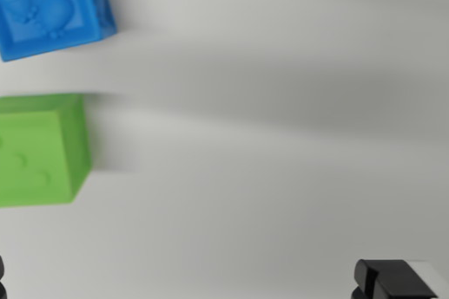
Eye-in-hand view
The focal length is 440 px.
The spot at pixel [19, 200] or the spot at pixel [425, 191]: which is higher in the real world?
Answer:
spot at pixel [19, 200]
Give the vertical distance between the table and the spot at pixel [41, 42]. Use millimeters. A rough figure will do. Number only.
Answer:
48
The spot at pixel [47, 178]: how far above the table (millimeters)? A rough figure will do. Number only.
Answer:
51
